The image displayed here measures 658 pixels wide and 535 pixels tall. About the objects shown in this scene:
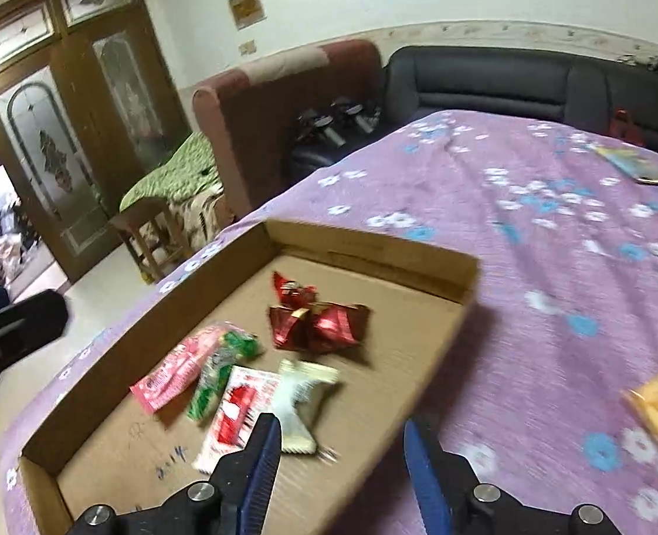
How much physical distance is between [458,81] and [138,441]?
1581 mm

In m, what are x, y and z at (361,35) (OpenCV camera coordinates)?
(0.162, -1.297, 1.689)

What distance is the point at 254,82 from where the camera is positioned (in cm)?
121.5

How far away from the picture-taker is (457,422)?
0.564 feet

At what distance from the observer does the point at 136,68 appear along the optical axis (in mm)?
2508

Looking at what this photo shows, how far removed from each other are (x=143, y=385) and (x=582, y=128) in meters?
1.439

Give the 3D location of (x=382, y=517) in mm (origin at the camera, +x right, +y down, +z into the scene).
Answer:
(25, 117, 140)

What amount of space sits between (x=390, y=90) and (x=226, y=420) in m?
1.639

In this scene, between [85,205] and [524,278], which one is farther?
[85,205]

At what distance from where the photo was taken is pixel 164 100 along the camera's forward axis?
2.818 metres

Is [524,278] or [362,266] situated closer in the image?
[524,278]

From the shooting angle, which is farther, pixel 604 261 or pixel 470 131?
pixel 470 131

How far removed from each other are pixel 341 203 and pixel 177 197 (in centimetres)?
159.3

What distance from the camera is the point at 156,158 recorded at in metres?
2.938

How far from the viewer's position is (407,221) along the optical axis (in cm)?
33.9

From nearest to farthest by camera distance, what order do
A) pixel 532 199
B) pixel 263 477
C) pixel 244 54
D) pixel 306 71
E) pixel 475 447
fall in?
pixel 263 477, pixel 475 447, pixel 532 199, pixel 306 71, pixel 244 54

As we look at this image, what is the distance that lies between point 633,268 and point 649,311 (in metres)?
0.049

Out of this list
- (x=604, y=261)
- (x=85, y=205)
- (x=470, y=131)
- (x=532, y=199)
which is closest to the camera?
(x=604, y=261)

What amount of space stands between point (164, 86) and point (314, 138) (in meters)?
2.351

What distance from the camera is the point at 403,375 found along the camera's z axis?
0.203 metres

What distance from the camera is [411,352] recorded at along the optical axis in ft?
0.708

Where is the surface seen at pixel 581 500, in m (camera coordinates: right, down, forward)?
(0.124, 0.106, 0.114)

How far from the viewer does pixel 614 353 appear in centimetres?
17.2
